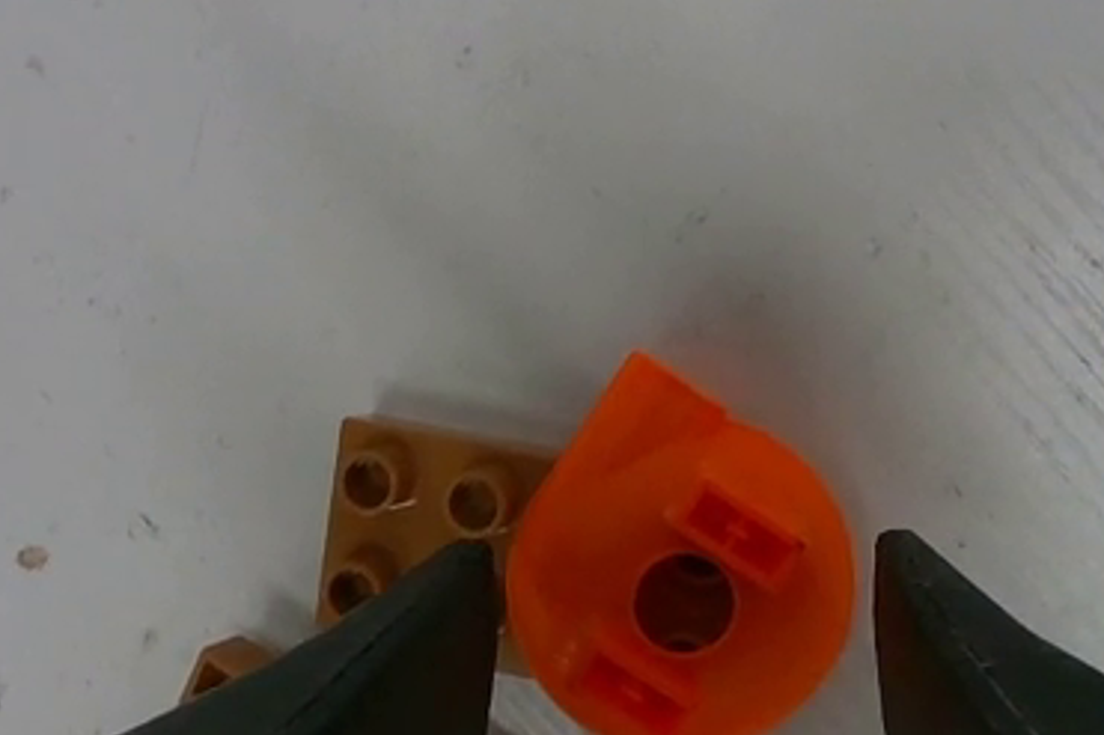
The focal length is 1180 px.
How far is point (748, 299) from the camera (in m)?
0.165
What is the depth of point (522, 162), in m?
0.170
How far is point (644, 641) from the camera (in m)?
0.151
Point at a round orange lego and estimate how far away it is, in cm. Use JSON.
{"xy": [676, 557], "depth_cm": 15.3}
